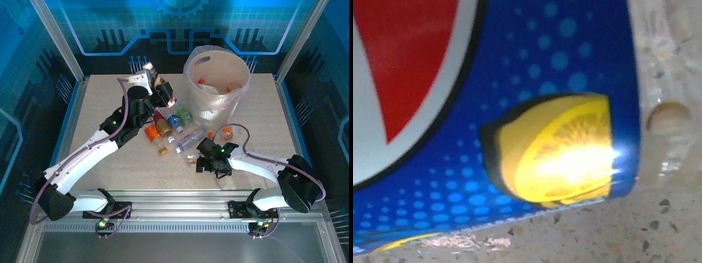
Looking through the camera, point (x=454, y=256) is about 10.8 centimeters away.
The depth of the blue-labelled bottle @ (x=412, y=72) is 4.0 centimeters.
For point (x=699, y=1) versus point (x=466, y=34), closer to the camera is point (x=466, y=34).
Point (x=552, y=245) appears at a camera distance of 10.8 centimeters.
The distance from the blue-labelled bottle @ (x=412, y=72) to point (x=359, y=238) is 2.5 centimeters.
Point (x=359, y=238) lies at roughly 4.9 centimeters from the camera.
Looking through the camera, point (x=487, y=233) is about 10.7 centimeters away.
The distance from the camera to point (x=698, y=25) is 9.8 centimeters.
